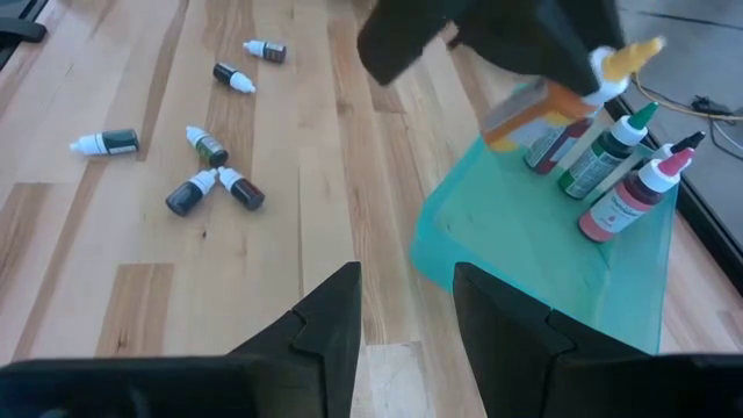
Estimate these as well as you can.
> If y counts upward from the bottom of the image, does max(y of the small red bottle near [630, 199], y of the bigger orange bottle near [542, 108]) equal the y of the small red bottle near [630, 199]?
no
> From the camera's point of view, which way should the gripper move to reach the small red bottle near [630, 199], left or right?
right
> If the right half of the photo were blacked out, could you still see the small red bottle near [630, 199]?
no
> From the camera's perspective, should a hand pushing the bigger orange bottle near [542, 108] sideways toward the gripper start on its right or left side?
right
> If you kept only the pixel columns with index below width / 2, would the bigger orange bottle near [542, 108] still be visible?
no
